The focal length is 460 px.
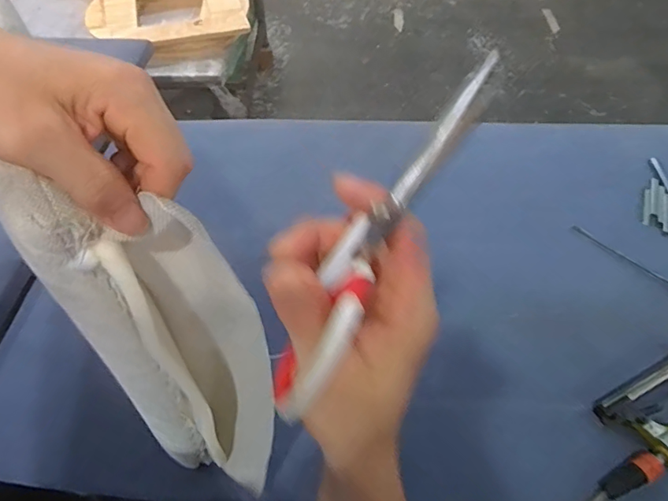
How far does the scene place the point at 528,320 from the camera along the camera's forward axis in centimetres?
68.6

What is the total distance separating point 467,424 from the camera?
0.63 m

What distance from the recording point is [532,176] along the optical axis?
0.88 meters

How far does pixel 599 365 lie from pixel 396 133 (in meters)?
0.56

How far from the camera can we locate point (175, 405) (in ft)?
1.37

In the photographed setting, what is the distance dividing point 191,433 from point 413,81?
2262mm

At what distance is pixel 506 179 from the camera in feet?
2.92

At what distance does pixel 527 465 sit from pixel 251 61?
7.304ft

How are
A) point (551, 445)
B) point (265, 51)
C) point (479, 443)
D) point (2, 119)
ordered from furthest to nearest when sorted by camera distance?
point (265, 51) → point (479, 443) → point (551, 445) → point (2, 119)

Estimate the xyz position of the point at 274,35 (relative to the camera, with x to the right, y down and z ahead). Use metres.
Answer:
(-0.345, -1.254, 2.673)

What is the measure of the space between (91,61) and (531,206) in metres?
0.78

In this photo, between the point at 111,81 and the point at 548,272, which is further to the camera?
the point at 548,272

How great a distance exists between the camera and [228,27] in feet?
4.40

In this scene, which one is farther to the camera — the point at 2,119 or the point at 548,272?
the point at 548,272

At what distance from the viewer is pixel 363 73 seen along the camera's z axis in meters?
2.44

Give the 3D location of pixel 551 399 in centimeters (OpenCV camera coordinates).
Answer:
(27.6, 18.9, 58.8)

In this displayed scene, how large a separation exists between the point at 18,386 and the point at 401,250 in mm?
643

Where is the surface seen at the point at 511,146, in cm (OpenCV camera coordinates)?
(35.7, -20.9, 92.3)

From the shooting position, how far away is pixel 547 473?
20.99 inches

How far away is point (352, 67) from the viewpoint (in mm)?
2477

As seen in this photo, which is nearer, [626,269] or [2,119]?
[2,119]

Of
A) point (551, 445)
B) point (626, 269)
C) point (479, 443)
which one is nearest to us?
point (551, 445)

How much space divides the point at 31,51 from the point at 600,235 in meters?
0.82
